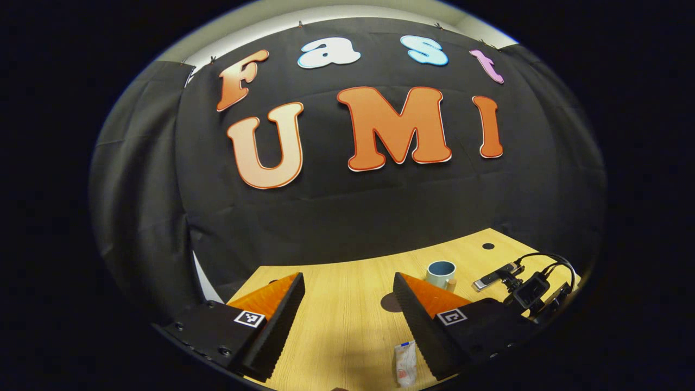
* **the point at (476, 214) depth (from camera) (cm):** 66.4
* **depth of the point at (390, 96) (cm):** 49.2
* **the point at (279, 227) camera range (cm):** 62.0
* **the point at (293, 187) depth (from camera) (cm):** 57.9
* **the point at (352, 116) observed depth (cm):** 50.4
* **dist the point at (390, 96) to the point at (352, 116) (cm):** 16.8
